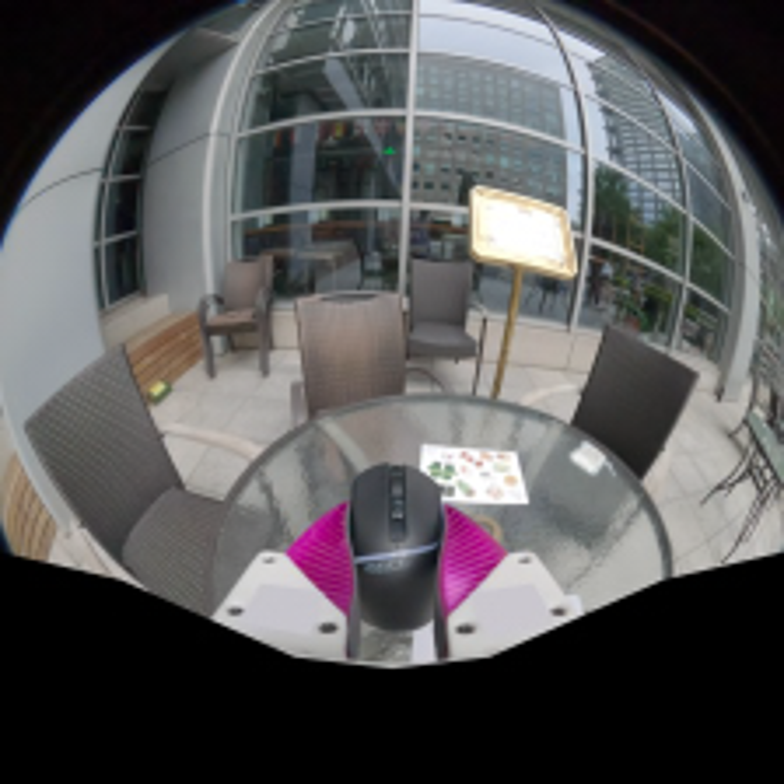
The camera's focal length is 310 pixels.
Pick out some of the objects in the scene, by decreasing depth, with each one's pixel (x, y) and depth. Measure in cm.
- brown wicker chair: [246, 302], 267.2 cm
- brown wicker chair: [439, 292], 245.5 cm
- wooden bench: [166, 348], 224.3 cm
- yellow-green object: [155, 390], 207.6 cm
- brown wicker chair: [351, 341], 138.4 cm
- brown wicker chair: [635, 397], 97.8 cm
- gold sign stand: [512, 232], 96.1 cm
- white printed paper sheet: [463, 474], 59.2 cm

